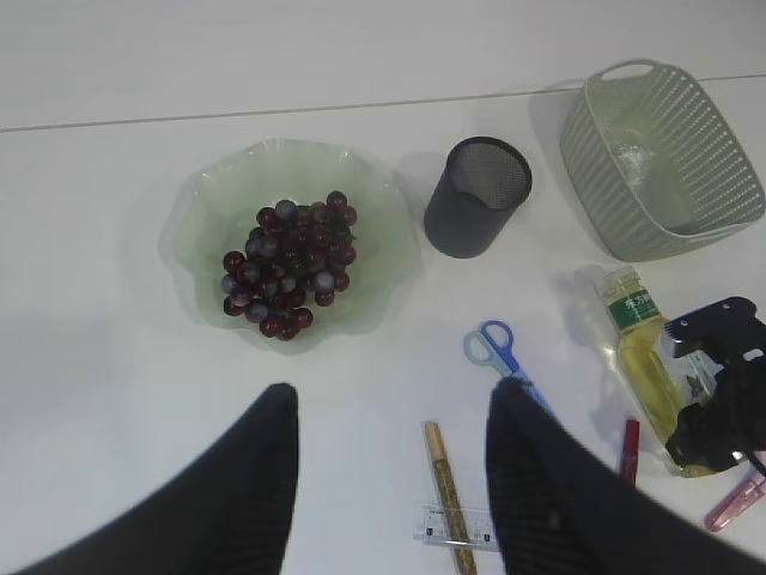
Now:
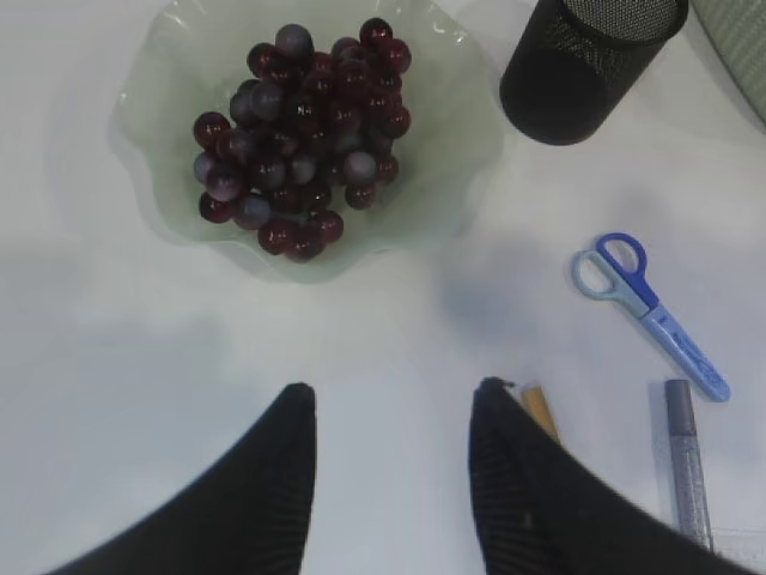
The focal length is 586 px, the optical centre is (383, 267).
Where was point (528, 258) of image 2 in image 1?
[436, 336]
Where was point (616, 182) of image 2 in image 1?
[499, 285]
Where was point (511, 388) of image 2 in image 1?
[419, 424]
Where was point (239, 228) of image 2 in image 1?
[248, 320]
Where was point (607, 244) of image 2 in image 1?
[488, 328]
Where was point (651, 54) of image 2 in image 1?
[508, 214]
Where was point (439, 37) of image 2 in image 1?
[381, 192]
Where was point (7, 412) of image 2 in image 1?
[94, 435]
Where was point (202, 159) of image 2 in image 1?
[227, 279]
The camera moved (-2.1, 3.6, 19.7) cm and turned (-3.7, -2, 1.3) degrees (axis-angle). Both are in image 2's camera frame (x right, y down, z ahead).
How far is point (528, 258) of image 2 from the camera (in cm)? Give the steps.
Match in image 1: (436, 336)
Lens distortion: small
Without the rotation = (436, 336) rotated by (3.7, 2, -1.3) degrees = (457, 297)
Shift in x = 457 − 528 = -71 px
Pixels from centre = 457 − 383 = 74 px
Depth = (focal length × move right − pixels from centre × move ahead) ÷ shift = (586 × (-2.1) − 74 × 19.7) ÷ (-71) = (-1230.6 − 1457.8) ÷ (-71) = -2688.4 ÷ (-71) = 37.9 cm
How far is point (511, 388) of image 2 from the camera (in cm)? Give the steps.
Match in image 1: (419, 424)
Lens distortion: small
Without the rotation = (419, 424) rotated by (3.7, 2, -1.3) degrees = (442, 383)
Shift in x = 442 − 511 = -69 px
Pixels from centre = 442 − 383 = 59 px
Depth = (focal length × move right − pixels from centre × move ahead) ÷ shift = (586 × (-2.1) − 59 × 19.7) ÷ (-69) = (-1230.6 − 1162.3) ÷ (-69) = -2392.9 ÷ (-69) = 34.7 cm
